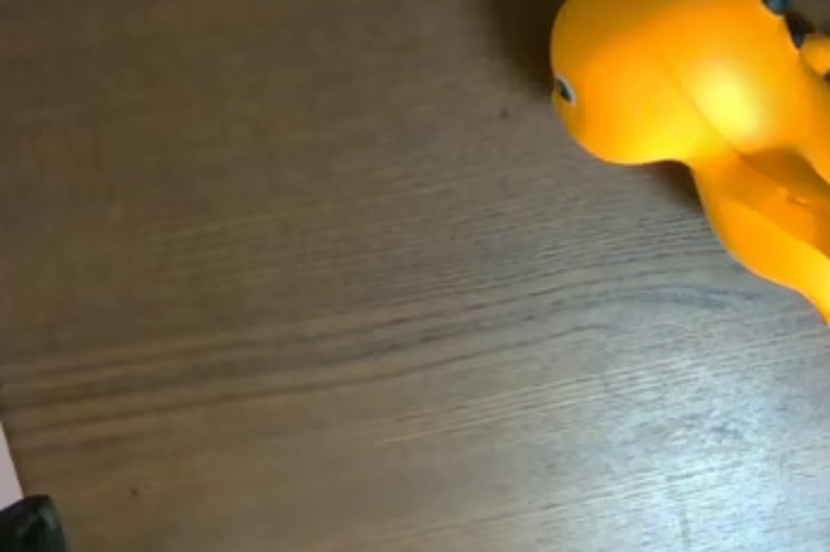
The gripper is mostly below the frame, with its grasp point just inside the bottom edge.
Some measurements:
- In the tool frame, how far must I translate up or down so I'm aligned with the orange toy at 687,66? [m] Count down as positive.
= -0.031
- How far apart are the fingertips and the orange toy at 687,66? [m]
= 0.158
